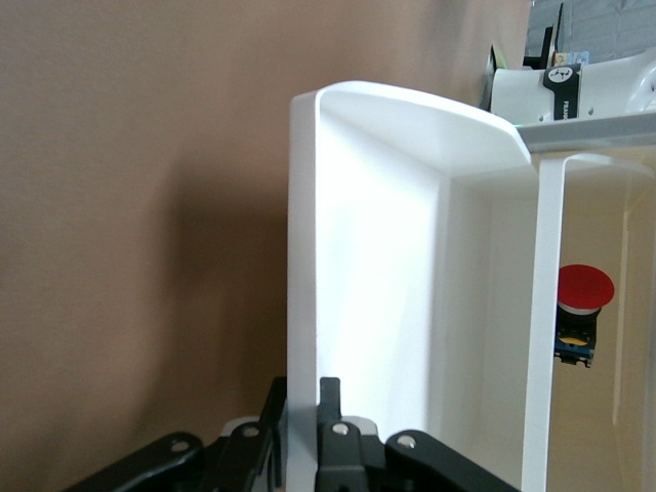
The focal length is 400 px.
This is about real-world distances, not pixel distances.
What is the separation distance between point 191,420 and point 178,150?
141 mm

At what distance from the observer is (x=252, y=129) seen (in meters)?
0.234

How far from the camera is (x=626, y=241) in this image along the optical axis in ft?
1.365

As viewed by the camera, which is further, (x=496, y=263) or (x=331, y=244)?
(x=496, y=263)

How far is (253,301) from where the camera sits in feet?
0.805

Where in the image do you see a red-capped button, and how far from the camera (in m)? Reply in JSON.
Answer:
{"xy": [584, 289], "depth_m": 0.256}

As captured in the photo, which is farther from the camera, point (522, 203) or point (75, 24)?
point (522, 203)

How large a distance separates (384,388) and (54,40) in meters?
0.222

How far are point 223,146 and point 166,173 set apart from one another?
4.0 cm

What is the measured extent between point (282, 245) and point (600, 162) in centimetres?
19.3

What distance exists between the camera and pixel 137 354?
0.183 m

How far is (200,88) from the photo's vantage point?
201 mm

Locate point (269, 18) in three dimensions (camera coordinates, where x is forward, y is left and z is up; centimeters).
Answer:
(23.9, 3.8, 14.0)

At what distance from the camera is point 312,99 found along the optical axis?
0.451 ft

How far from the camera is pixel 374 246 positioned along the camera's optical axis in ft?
0.713

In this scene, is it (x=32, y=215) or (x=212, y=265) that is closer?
(x=32, y=215)

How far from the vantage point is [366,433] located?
12.6 cm

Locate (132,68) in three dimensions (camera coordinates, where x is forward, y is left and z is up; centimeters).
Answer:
(17.1, 8.6, 7.9)
